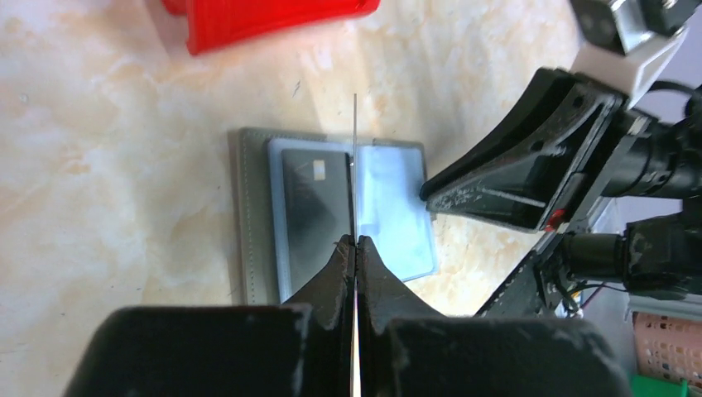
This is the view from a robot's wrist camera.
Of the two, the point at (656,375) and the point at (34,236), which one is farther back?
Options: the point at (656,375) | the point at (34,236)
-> the point at (656,375)
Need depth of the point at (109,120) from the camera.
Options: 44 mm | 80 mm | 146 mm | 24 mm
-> 146 mm
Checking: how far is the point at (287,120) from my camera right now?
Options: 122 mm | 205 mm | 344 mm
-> 205 mm
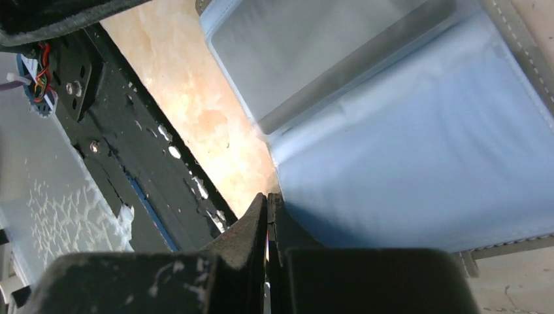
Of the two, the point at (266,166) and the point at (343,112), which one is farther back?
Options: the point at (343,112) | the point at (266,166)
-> the point at (266,166)
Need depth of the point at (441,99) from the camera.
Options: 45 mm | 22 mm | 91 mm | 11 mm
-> 91 mm
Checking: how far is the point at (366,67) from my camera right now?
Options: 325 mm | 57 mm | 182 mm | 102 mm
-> 102 mm
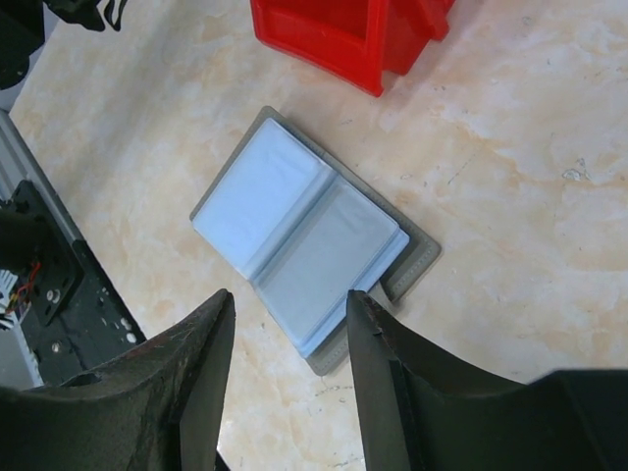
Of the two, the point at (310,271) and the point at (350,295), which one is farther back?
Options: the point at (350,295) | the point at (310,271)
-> the point at (310,271)
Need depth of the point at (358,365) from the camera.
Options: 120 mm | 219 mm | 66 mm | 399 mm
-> 120 mm
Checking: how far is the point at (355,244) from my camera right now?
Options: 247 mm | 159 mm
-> 247 mm
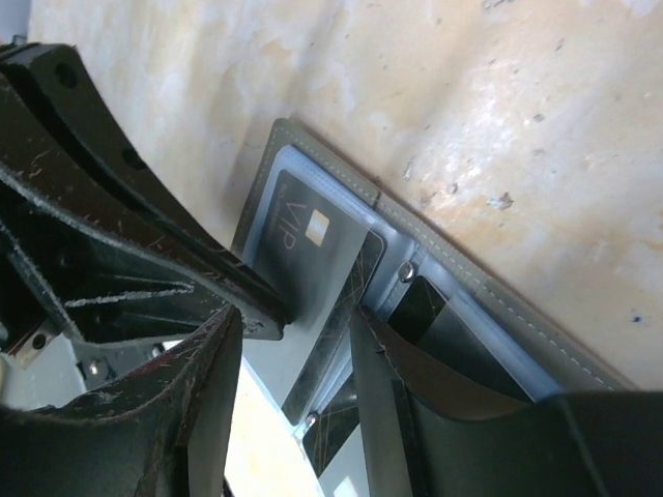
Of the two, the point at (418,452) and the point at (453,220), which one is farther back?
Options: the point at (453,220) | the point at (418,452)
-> the point at (453,220)
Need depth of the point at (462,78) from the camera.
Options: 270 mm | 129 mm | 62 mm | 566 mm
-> 129 mm
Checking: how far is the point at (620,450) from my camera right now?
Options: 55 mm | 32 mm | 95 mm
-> 32 mm
